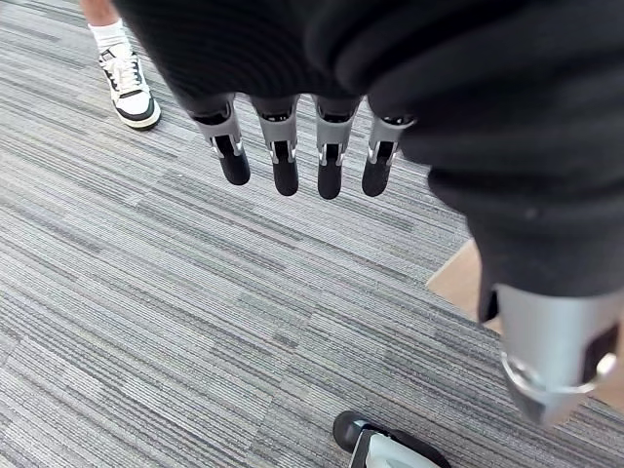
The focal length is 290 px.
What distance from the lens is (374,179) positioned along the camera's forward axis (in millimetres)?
183

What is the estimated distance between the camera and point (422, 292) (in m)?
0.60

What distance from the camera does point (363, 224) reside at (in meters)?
0.67

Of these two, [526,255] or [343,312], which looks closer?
[526,255]

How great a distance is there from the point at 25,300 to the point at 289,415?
54.9 cm

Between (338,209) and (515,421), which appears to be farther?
(338,209)

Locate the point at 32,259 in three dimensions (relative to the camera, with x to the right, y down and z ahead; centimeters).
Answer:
(-59.3, 3.8, 60.7)

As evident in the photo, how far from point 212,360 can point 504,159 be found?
0.58 metres

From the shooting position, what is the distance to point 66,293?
1.895 feet

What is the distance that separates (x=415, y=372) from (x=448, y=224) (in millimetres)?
330

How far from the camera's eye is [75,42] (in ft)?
3.03

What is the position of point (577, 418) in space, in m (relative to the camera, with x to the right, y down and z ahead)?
(0.440, 0.305, 0.506)

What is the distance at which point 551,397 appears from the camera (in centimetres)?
9.2

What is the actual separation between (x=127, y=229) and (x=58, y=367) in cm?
28.1

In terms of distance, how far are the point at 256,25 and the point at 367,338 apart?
1.804ft

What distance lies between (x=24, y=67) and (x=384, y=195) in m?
1.12

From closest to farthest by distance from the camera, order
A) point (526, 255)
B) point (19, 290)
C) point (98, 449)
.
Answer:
point (526, 255), point (98, 449), point (19, 290)

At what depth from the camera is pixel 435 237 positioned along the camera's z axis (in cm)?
65.8

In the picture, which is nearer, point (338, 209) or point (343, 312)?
point (343, 312)

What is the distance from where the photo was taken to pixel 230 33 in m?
0.07

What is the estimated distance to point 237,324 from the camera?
56.1 centimetres

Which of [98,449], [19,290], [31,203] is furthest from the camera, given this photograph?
[31,203]

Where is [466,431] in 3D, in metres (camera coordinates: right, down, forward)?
(0.240, 0.315, 0.493)
